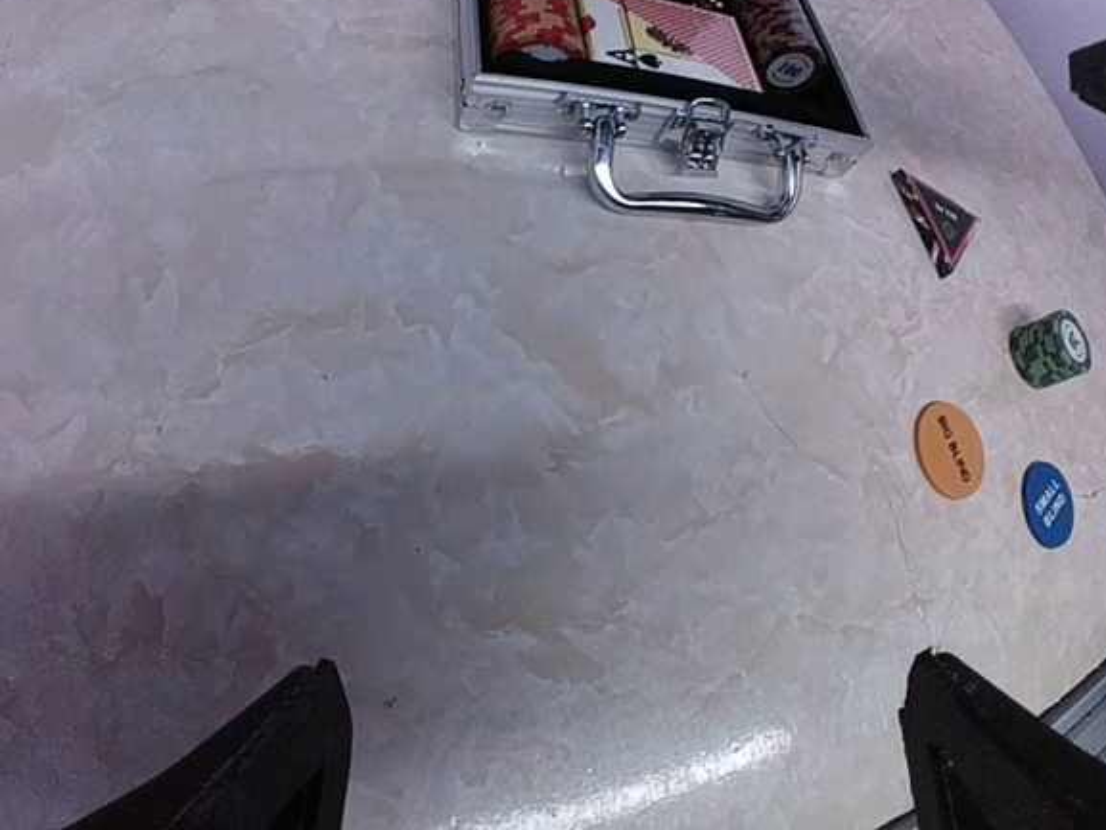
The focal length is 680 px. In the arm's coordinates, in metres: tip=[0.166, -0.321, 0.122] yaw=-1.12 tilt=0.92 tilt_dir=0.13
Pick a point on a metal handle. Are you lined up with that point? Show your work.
Metal handle: at (602, 125)
Where the gripper would land, going straight down: (479, 672)
Error right in the image ≈ 0.032 m
Error up in the image ≈ 0.203 m
Image right, in the arm's axes = (cos(yaw), sin(yaw)) = (cos(-1.12), sin(-1.12)) = (0.436, -0.900)
Image up, in the arm's axes = (-sin(yaw), cos(yaw)) = (0.900, 0.436)
Move = error right · image right + error up · image up = 0.032 · (0.436, -0.900) + 0.203 · (0.900, 0.436) = (0.197, 0.060) m
New position = tip + move = (0.166, -0.321) + (0.197, 0.060) = (0.363, -0.261) m
Distance to move = √(0.197² + 0.060²) = 0.206 m
Lined up (within 0.02 m)? 0.206 ≥ 0.02, so no
